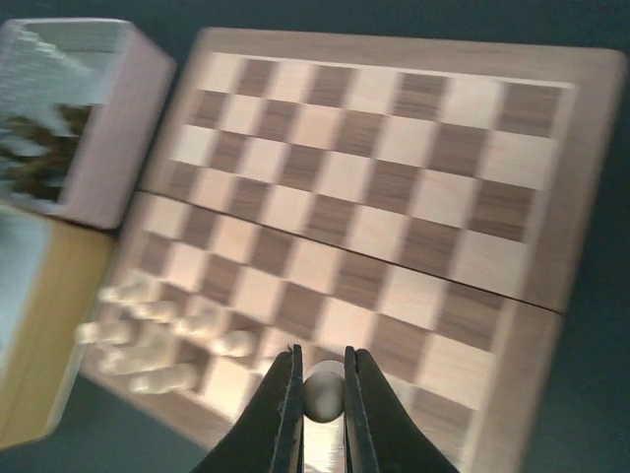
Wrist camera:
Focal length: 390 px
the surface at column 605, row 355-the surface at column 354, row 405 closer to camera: The surface at column 354, row 405
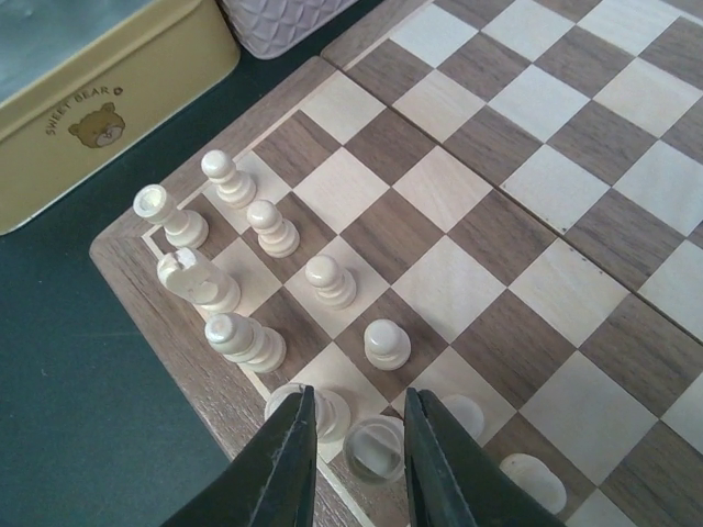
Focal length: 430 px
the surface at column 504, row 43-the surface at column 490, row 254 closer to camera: The surface at column 490, row 254
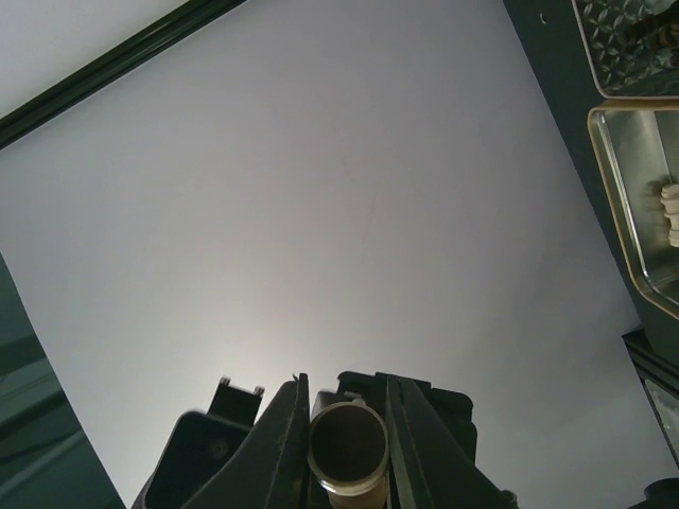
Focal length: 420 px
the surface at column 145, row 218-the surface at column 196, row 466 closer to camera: The surface at column 196, row 466
